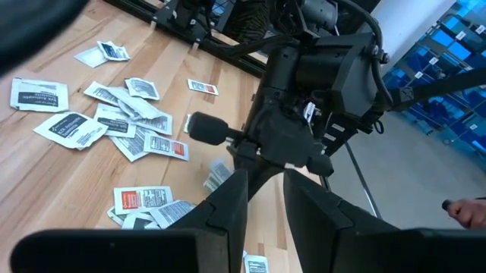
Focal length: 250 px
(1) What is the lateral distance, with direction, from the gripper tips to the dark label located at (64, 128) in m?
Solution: Left 0.22 meters.
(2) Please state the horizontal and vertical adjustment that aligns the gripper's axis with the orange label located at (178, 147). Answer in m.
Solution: Left 0.10 meters, down 0.07 meters.
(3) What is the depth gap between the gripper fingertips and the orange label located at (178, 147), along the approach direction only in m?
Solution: 0.22 meters.
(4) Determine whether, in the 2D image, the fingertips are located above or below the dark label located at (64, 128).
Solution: Below.
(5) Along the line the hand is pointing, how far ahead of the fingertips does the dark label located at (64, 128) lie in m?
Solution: 0.17 meters.
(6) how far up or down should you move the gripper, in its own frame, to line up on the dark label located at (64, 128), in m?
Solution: Down 0.03 meters.
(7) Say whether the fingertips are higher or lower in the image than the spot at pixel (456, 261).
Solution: Higher.
